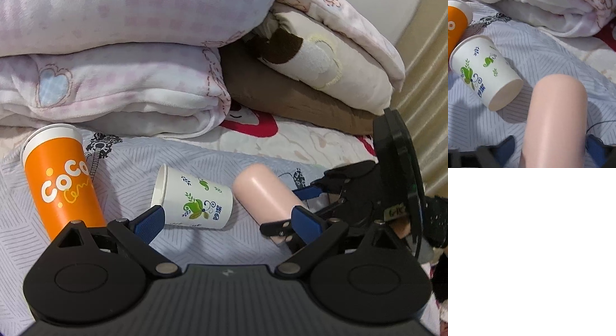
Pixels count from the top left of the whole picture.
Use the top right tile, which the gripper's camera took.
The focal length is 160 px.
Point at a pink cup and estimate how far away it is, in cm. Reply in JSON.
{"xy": [555, 125], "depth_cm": 12.1}
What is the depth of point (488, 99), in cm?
16.0
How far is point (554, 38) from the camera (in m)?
0.25
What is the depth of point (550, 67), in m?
0.22
